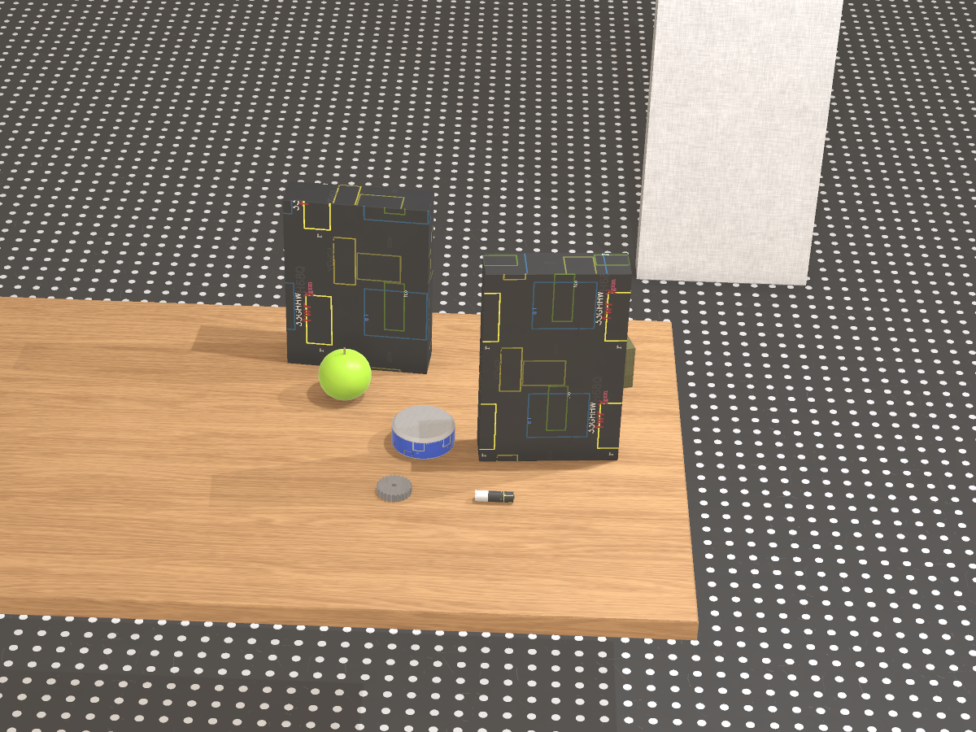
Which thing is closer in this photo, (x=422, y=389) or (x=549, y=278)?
(x=549, y=278)

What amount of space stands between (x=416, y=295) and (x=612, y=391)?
12.89 inches

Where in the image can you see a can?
(423,432)

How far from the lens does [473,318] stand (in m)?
3.07

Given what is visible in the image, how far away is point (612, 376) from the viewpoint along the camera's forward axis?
2711 millimetres

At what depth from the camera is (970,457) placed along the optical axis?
408.5cm

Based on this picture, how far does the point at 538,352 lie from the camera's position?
2.68 meters

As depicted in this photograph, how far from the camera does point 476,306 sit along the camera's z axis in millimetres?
4500

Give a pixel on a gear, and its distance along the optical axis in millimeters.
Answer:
(394, 488), 2703 millimeters

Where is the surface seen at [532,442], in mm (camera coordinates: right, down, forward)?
(59, 102, 2762)

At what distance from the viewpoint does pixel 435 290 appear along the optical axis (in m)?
4.55

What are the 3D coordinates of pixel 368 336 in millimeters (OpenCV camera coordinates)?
(-167, -41, 2920)

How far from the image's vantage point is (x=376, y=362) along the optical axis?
2942 millimetres

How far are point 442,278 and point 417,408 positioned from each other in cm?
179.7

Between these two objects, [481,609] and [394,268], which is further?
[394,268]

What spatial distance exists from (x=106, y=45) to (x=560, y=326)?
3.18 m

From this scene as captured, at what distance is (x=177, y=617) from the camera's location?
2.53 metres

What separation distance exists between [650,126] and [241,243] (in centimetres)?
97.1

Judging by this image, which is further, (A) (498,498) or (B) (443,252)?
(B) (443,252)
